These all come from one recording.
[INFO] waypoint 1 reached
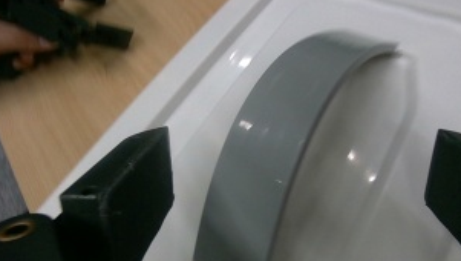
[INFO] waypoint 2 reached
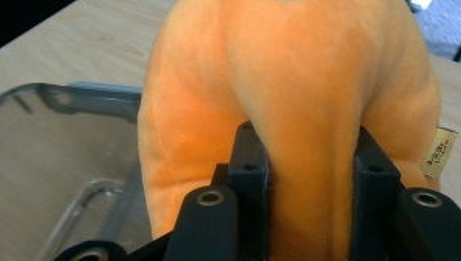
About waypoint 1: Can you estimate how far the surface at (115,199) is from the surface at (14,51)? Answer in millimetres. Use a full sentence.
The real-world distance between the surface at (14,51) and the surface at (115,199) is approximately 348 mm.

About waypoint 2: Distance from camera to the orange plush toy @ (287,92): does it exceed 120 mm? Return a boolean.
false

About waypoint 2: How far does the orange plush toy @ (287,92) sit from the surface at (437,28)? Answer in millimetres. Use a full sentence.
In the real scene, the surface at (437,28) and the orange plush toy @ (287,92) are separated by 1478 mm, point to point.

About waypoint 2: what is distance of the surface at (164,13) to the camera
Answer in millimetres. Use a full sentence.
The distance from the camera to the surface at (164,13) is 565 mm.

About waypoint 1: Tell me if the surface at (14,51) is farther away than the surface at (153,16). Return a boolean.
false

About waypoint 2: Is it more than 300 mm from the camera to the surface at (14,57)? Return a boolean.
true

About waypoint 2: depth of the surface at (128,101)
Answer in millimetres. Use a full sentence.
The range from the camera to the surface at (128,101) is 273 mm.

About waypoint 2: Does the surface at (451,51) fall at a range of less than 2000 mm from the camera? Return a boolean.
true

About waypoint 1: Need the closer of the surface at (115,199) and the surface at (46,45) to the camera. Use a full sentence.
Of the surface at (115,199) and the surface at (46,45), the shallower in depth is the surface at (115,199).

